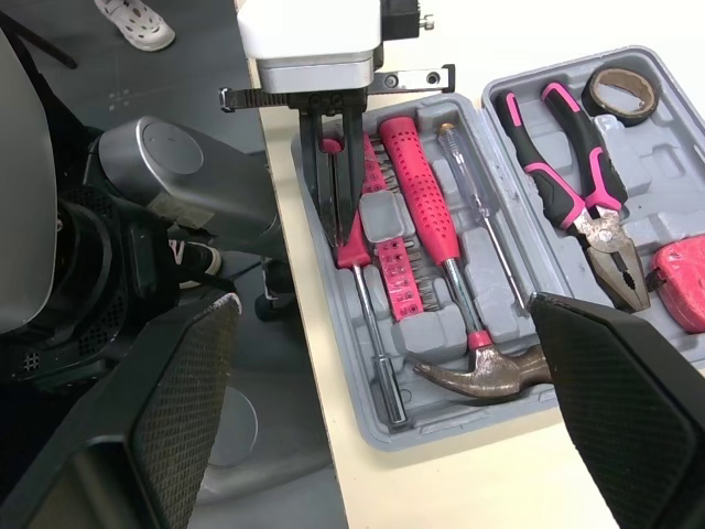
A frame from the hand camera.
What distance separates the tool case seen at 657,154 from the camera? Measure in mm.
265
58mm of clearance, enough for the tape roll seen at 622,79?
Yes
